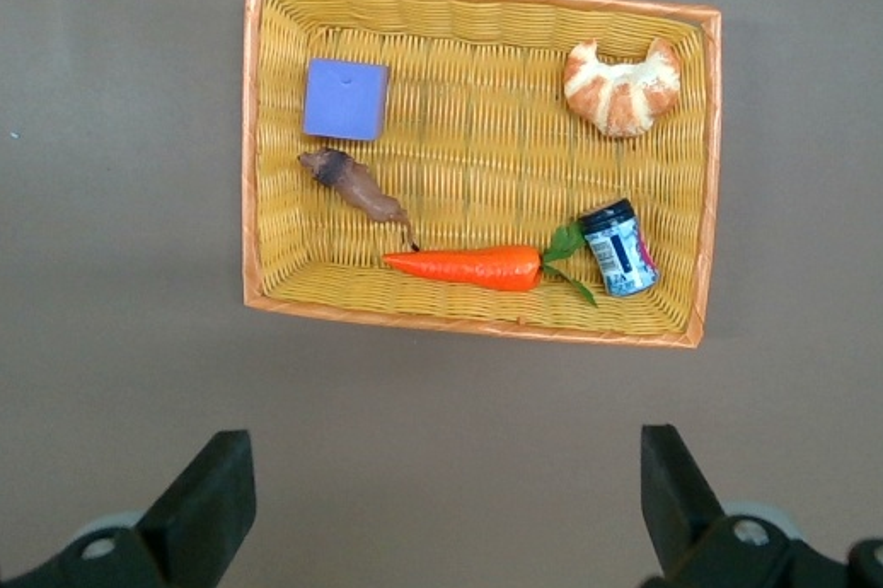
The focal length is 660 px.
With sorted(objs, key=lambda o: o.x), would the croissant appear before or after a detection at the image's centre column? After
If the image were displayed upside down on a monitor, which of the croissant or the carrot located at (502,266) would a viewer see further down the screen? The croissant
With y pointing up, when moving the mouse from the carrot to the croissant, is the vertical offset negative or positive? Positive
